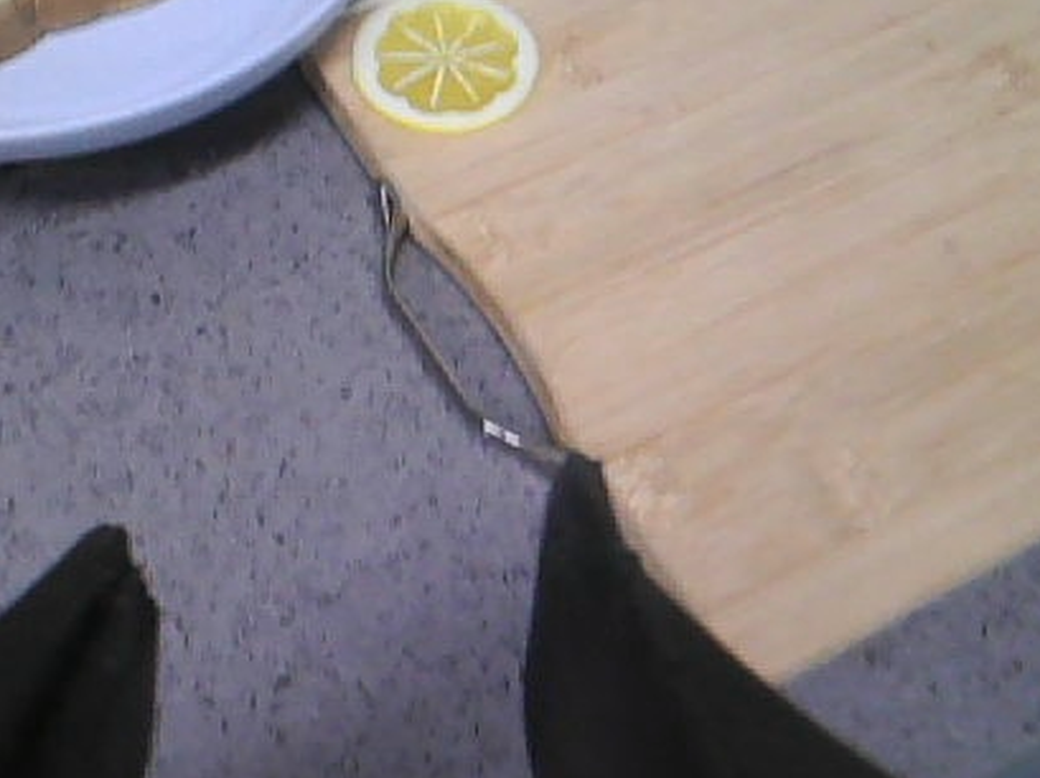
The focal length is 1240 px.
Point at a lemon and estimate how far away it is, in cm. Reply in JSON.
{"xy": [443, 59], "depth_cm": 38.4}
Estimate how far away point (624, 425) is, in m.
0.324
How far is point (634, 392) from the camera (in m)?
0.328
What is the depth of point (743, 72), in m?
0.385
